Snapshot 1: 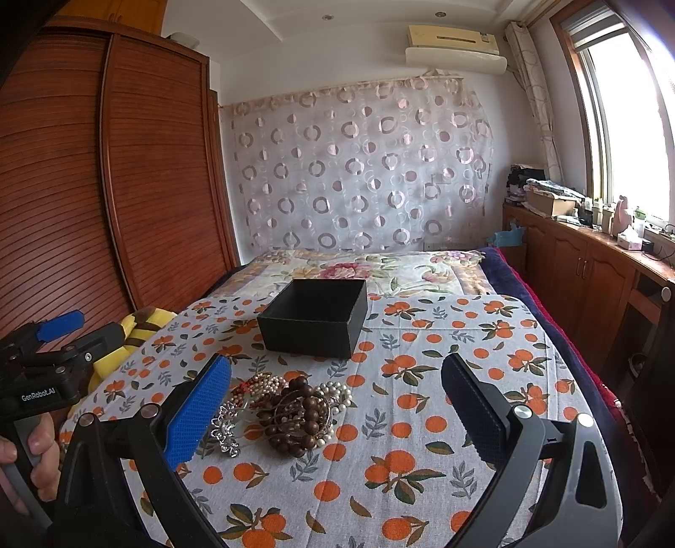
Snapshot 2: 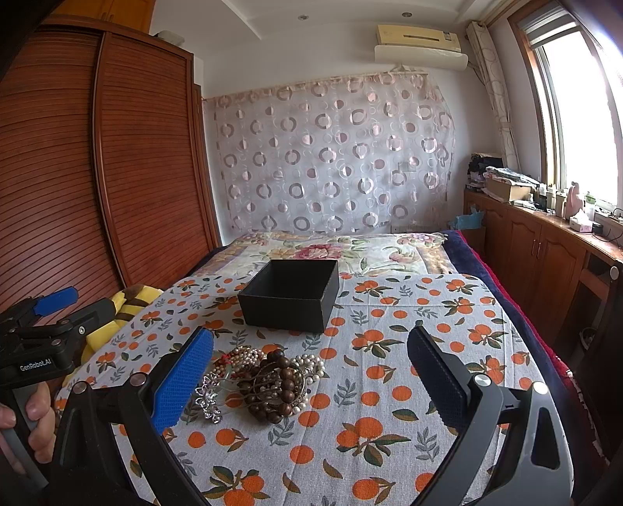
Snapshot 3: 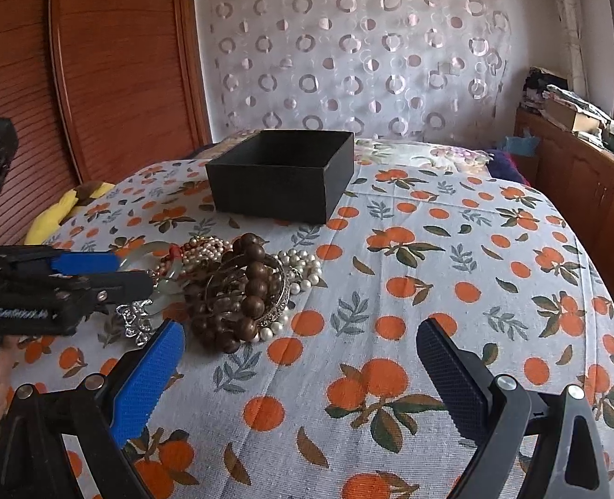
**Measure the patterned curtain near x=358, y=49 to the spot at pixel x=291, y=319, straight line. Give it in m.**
Roughly 2.09 metres.

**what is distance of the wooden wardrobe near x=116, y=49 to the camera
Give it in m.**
Roughly 0.69 metres.

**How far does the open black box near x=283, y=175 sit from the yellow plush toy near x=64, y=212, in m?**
Roughly 0.56 metres.

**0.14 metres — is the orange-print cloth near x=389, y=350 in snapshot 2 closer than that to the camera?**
No.

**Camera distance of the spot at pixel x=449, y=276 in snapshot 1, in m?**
Roughly 1.14 metres.

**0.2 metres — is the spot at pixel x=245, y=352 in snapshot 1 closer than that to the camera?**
No.

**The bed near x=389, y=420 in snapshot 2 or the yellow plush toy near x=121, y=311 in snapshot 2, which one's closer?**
The bed.

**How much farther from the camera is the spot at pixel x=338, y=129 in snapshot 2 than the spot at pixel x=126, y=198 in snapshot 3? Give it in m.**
1.52 metres.

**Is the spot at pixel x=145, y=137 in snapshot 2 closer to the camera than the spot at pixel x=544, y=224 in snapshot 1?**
Yes.

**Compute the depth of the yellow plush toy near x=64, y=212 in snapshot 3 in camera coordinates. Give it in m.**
Roughly 0.47 metres.

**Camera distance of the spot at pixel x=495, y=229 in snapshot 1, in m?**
Roughly 1.95 metres.

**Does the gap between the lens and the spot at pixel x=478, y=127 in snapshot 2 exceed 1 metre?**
Yes.

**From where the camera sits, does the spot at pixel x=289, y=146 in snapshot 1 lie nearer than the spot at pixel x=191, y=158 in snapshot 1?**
No.

